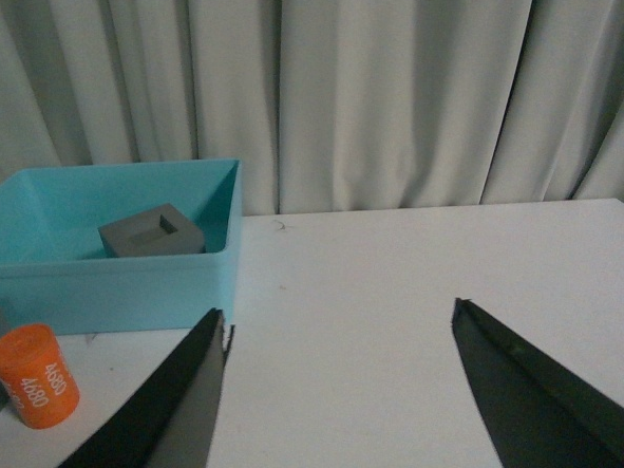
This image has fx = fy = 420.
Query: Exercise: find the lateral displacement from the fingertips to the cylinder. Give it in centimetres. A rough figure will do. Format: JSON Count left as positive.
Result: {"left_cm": 21}
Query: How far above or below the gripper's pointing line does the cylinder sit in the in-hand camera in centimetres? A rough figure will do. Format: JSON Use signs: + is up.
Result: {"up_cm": -20}
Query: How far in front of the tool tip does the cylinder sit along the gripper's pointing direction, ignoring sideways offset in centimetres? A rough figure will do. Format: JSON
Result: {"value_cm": 15}
